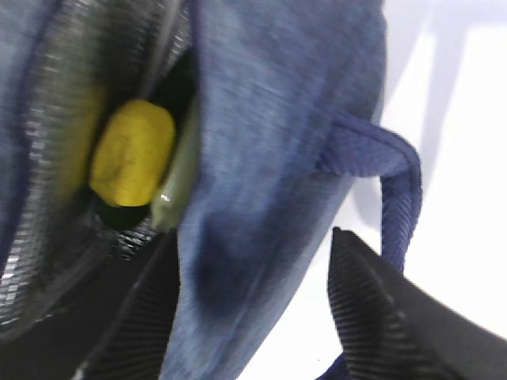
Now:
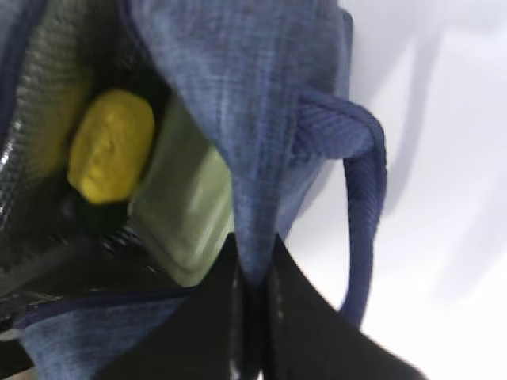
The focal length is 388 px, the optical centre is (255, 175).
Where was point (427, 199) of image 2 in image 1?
[449, 212]
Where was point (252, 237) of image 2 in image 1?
moved
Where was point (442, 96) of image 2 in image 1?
[454, 120]
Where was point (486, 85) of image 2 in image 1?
[493, 108]
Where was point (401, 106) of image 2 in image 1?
[418, 131]
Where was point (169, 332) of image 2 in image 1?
on the gripper
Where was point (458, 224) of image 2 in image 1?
[480, 233]
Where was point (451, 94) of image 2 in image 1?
[462, 118]
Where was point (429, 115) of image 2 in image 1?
[444, 137]
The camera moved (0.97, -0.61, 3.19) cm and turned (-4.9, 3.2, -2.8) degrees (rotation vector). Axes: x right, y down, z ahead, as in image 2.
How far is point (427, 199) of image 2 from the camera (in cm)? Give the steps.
Match in image 1: (449, 212)
Lens distortion: small
Corrected for the turn = (449, 212) rotated by (4.9, -3.2, 2.8) degrees = (421, 187)
Disparity in y = 187 - 199 = -12 px
Pixels from centre = 187 - 175 = 12 px
Depth = (focal length * move down - pixels from centre * move ahead) / disparity = (388 * (-0.61) - 12 * 3.19) / (-12) = (-236.68 - 38.28) / (-12) = -274.96 / (-12) = 22.9 cm
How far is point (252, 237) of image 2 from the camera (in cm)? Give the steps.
Match in image 1: it moved, so can't triangulate
Depth by eye: about 9.9 cm
